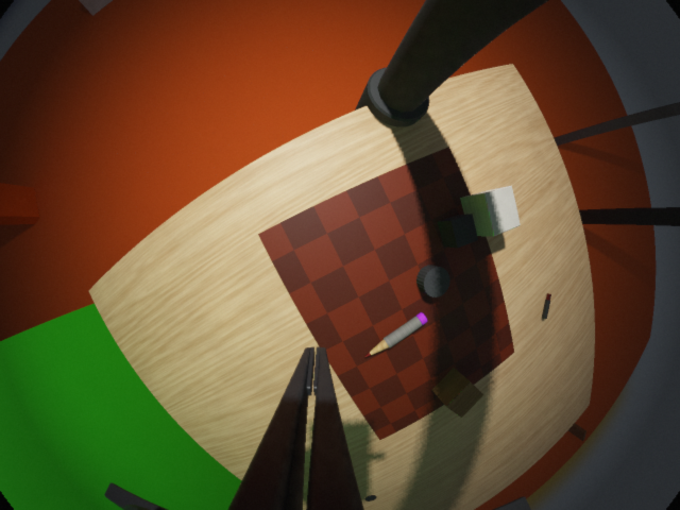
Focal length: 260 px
**Question:** Measure how far the marker near (400,334) is from the gripper's fingertips.
A: 0.234 meters
B: 0.144 meters
**Answer:** A

**Question:** What's the left-right and up-down distance between where the gripper is pointing and the cube near (457,392)?
A: right by 0.184 meters / down by 0.208 meters
B: right by 0.184 meters / up by 0.208 meters
C: left by 0.184 meters / down by 0.208 meters
D: left by 0.184 meters / up by 0.208 meters
**Answer:** A

**Question:** Q: in the tool frame, how should the end effector translate to align with the block near (492,210)?
A: right by 0.207 meters / up by 0.042 meters
B: left by 0.207 meters / down by 0.042 meters
C: right by 0.207 meters / down by 0.042 meters
D: left by 0.207 meters / up by 0.042 meters
**Answer:** A

**Question:** how far should the hand go to the side and up or down to be in front of the point at (415,445)
A: right by 0.153 meters / up by 0.367 meters
B: left by 0.153 meters / down by 0.367 meters
C: left by 0.153 meters / up by 0.367 meters
D: right by 0.153 meters / down by 0.367 meters
**Answer:** D

**Question:** In the tool frame, what's the up/down move from the current aim to the point at (203,366)?
A: up by 0.165 meters
B: down by 0.165 meters
**Answer:** B

**Question:** Tell me whether the jaws would still fall short of the block near (492,210) once pushed 0.44 meters along their axis.
A: No
B: Yes
**Answer:** A

**Question:** Which way should I jog the tool to line it up with the cap near (432,281), left or right?
A: right
B: left
**Answer:** A

**Question:** In this picture, the point at (203,366) is left of the gripper or right?
A: right
B: left
**Answer:** B

